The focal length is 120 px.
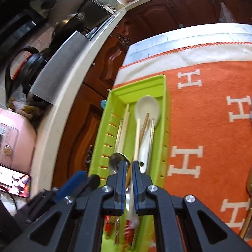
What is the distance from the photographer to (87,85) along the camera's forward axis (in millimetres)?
388

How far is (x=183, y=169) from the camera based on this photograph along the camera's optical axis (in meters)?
0.149

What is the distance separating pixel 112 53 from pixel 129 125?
437 mm

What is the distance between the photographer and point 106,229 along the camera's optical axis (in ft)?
0.537

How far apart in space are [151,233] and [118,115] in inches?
8.58

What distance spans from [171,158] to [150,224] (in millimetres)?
97

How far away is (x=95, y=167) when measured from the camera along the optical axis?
0.195 metres

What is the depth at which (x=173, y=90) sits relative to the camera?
209mm

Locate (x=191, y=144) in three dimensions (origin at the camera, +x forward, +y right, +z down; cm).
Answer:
(15.5, 9.3, 2.5)

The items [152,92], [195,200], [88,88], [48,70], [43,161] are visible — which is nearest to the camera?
[195,200]

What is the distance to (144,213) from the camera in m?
0.064

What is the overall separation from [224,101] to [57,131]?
35.3 cm

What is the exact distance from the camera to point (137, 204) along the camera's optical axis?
0.221 feet

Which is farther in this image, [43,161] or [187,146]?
[43,161]

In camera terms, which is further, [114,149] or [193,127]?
[114,149]

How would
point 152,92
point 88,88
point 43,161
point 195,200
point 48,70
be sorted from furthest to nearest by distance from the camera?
point 88,88 → point 48,70 → point 43,161 → point 152,92 → point 195,200

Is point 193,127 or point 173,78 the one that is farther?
point 173,78

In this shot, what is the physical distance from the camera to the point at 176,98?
20.1cm

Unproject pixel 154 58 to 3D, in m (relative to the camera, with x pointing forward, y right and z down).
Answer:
(0.279, 0.073, -0.176)

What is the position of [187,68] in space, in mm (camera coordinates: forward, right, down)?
(207, 123, -117)

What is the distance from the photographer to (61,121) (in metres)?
0.288

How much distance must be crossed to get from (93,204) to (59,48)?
47.6 cm

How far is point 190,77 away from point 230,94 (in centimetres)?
8.2
